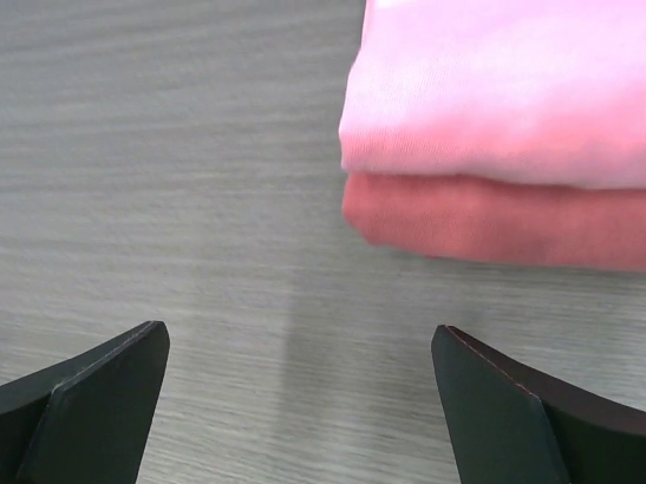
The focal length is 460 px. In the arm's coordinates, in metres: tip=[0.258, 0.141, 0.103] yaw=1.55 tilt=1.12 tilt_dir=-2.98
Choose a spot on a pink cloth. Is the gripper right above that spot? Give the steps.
Pink cloth: pixel (517, 91)
Going straight down, the gripper lands at: (359, 355)
Gap right in the picture ≈ 0.069 m
Gap up in the picture ≈ 0.057 m
Picture right, in the arm's axes = (cos(yaw), sin(yaw)) = (cos(1.55), sin(1.55)) = (0.021, 1.000)
Picture up, in the arm's axes = (-sin(yaw), cos(yaw)) = (-1.000, 0.021)
Move = gap right × picture right + gap up × picture up = 0.069 × (0.021, 1.000) + 0.057 × (-1.000, 0.021) = (-0.056, 0.070) m
Target = tip + move = (0.258, 0.141) + (-0.056, 0.070) = (0.202, 0.211) m
Distance to move = √((-0.056)² + 0.070²) = 0.090 m
Lined up (within 0.02 m)? 0.090 ≥ 0.02, so no
